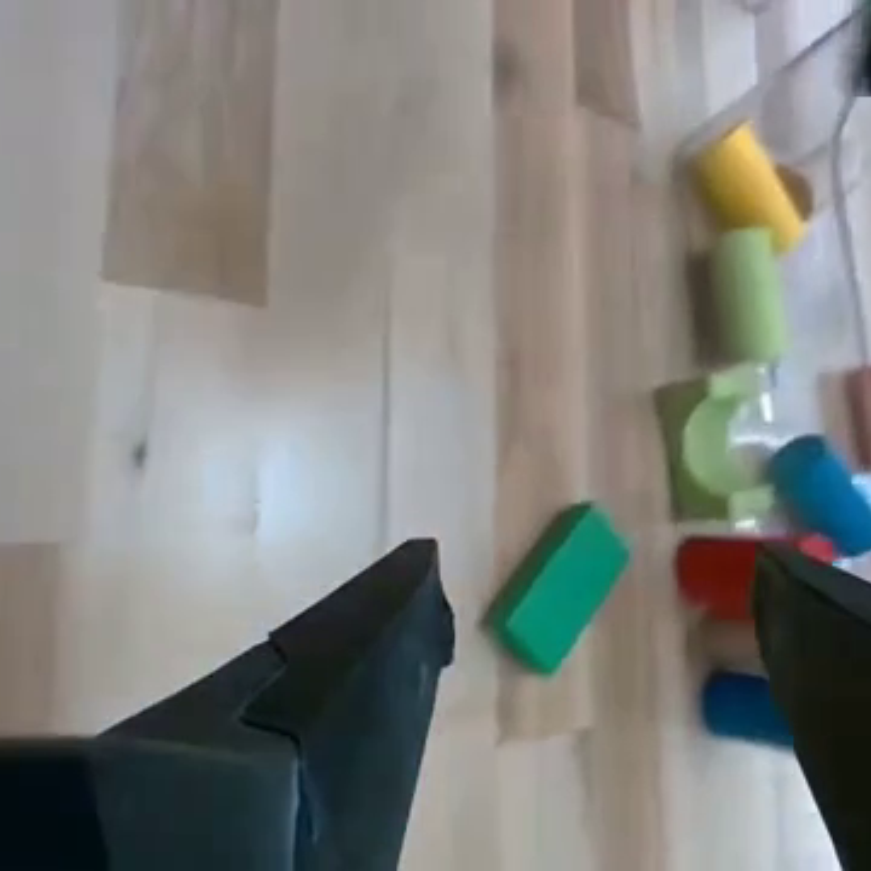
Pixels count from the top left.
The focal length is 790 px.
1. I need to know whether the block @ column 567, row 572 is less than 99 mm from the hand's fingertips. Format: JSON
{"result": false}
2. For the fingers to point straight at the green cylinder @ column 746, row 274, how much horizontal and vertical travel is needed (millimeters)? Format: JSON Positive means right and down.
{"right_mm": 83, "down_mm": 0}
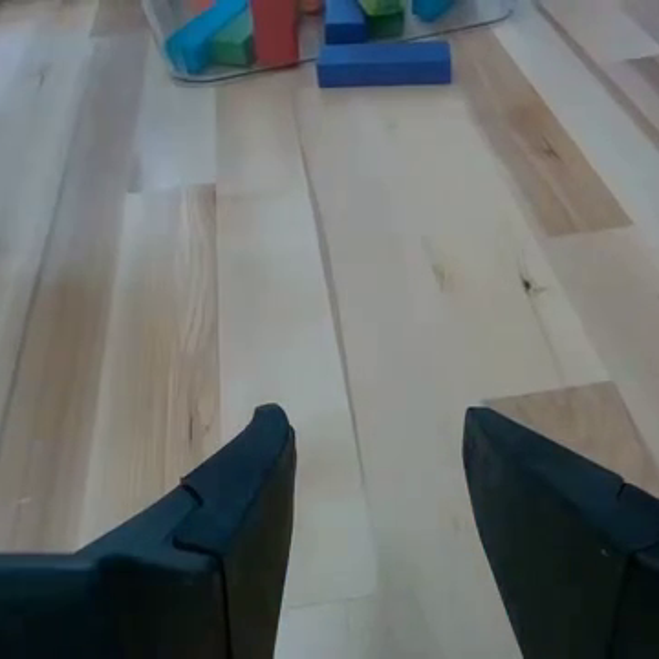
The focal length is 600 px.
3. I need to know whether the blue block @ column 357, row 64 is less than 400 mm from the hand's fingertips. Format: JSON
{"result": true}
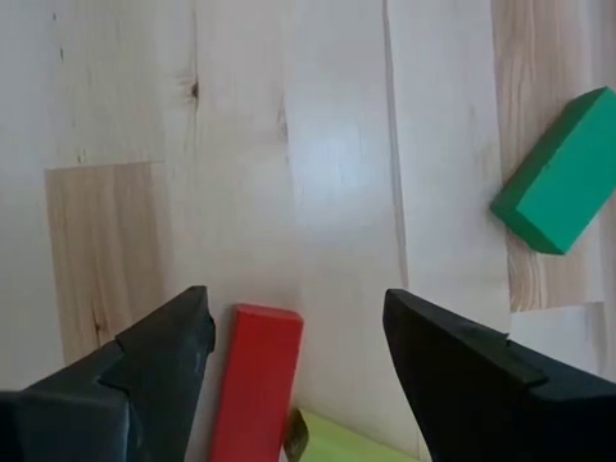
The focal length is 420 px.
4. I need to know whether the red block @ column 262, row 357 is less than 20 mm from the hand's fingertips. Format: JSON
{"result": false}
